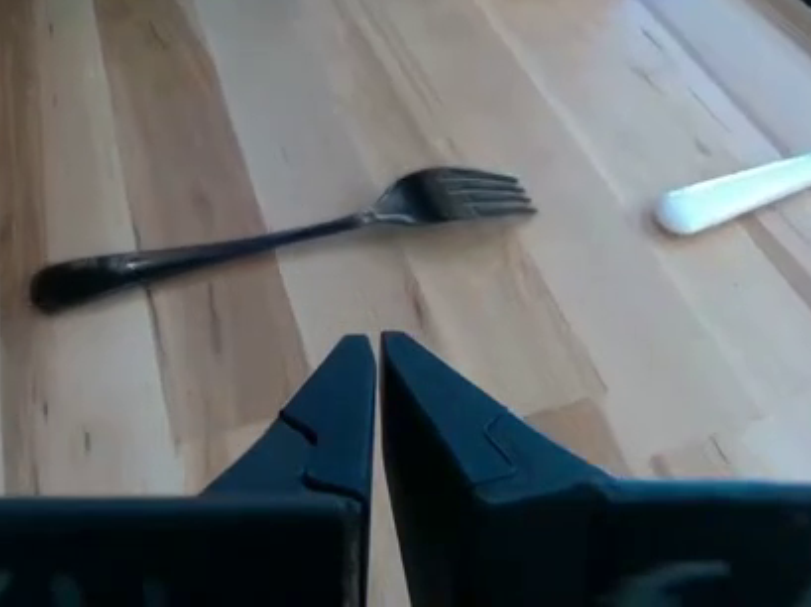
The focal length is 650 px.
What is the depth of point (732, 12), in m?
0.330
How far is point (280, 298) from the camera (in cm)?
20.8
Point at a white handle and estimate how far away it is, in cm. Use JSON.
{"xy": [718, 199], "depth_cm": 24.4}
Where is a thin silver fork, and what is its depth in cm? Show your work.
Position in the image: (435, 197)
Endpoints: (29, 284), (519, 182)
Size in pixels = √((519 - 29)² + (284 - 182)²) = 501 px
Actual size ≈ 17.6 cm
Depth = focal length · actual size / size in pixels = 650 · 17.6 / 501 = 22.8 cm
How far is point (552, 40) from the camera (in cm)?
30.2
